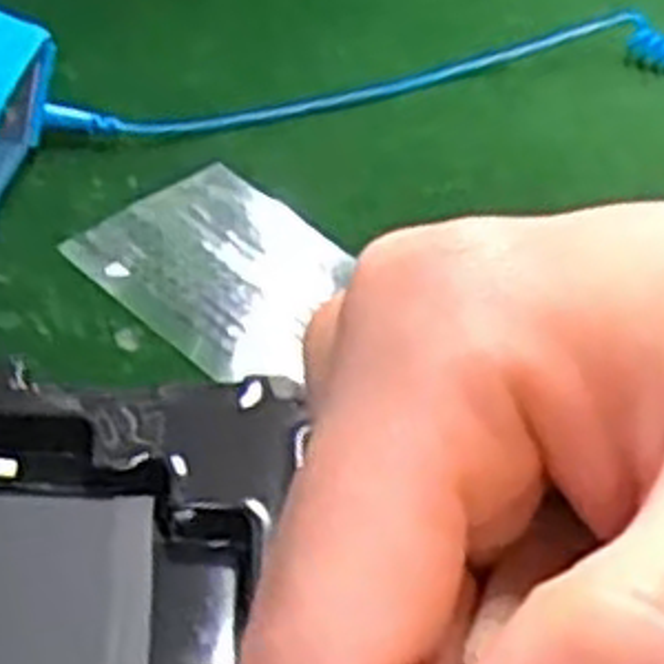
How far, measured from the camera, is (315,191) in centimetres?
40.5

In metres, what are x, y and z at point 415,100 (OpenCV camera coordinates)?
(0.026, -0.073, 0.439)

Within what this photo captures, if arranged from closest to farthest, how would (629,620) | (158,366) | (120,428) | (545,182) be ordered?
1. (629,620)
2. (120,428)
3. (158,366)
4. (545,182)

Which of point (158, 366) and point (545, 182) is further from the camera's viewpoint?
point (545, 182)

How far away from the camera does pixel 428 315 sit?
0.501 ft

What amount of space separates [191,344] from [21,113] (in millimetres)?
87

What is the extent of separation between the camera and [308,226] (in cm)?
38.7

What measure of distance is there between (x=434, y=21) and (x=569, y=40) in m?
0.045

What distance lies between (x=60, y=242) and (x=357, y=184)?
0.294 ft

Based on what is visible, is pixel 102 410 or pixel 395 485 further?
pixel 102 410

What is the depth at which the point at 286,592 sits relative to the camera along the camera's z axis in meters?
0.145

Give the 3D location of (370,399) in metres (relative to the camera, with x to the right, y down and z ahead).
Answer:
(0.004, 0.007, 0.151)

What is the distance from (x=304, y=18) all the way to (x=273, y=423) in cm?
23.1

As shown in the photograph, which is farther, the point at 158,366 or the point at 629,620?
the point at 158,366

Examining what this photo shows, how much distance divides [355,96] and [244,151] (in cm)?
4.6

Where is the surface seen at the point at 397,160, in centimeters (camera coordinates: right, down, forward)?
(1.9, -5.1, 41.6)

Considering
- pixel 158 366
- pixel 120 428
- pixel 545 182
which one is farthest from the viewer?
pixel 545 182

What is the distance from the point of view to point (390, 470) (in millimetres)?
147

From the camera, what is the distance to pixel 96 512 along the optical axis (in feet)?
0.856

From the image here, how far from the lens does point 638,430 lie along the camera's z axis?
157 millimetres

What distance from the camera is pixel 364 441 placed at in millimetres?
149

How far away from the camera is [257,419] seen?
27.4 centimetres

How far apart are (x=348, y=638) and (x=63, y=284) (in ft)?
0.776
